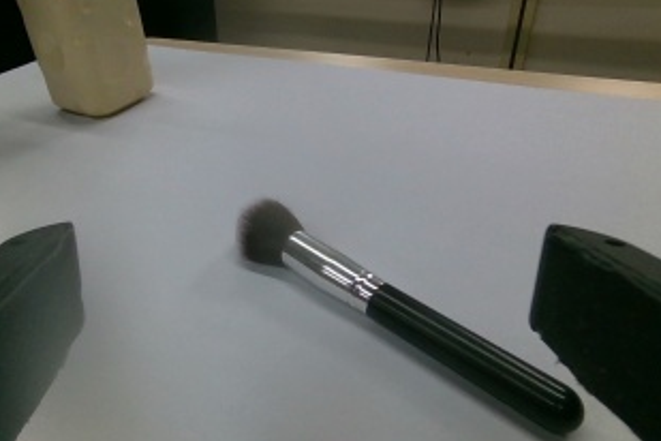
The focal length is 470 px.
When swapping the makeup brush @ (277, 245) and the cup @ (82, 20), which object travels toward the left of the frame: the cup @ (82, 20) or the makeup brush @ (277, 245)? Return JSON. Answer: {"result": "the makeup brush"}
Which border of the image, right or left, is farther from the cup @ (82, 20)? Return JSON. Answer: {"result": "right"}
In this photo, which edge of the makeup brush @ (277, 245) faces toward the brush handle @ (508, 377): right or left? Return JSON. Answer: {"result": "right"}
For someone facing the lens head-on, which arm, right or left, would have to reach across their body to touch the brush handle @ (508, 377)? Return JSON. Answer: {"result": "right"}
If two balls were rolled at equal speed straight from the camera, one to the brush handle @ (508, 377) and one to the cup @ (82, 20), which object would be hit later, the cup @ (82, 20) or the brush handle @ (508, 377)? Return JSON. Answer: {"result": "the cup"}
